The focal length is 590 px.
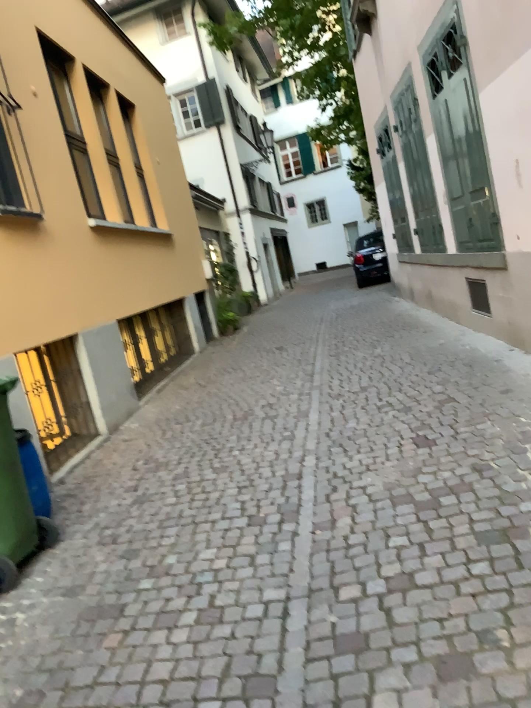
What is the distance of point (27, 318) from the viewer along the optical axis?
4613mm

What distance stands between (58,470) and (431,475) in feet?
9.99

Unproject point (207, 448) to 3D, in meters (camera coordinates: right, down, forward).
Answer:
(-0.44, 0.78, 4.54)

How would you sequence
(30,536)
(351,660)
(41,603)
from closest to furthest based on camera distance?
(351,660) < (41,603) < (30,536)

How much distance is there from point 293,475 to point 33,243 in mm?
2868

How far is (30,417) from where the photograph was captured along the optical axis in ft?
13.1

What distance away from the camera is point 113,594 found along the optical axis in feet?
8.77

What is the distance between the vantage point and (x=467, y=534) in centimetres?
250

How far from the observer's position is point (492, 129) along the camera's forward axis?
451cm

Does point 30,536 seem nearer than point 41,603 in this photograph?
No

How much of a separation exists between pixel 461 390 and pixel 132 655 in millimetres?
3170

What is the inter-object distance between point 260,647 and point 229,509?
1252 millimetres

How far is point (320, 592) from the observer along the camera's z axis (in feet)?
7.78

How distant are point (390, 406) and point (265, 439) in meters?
1.00

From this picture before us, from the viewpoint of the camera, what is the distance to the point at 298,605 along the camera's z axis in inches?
91.0

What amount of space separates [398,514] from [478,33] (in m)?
3.43

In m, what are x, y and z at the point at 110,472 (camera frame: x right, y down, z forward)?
(-1.15, 0.95, 4.42)

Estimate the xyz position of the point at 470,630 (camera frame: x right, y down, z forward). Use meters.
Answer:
(0.68, 0.93, 1.93)

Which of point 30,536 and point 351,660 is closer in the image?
point 351,660

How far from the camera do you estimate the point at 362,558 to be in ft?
8.32

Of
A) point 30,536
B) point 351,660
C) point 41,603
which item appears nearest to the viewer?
point 351,660

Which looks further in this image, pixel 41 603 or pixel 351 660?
pixel 41 603

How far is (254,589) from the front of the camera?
2.49 m
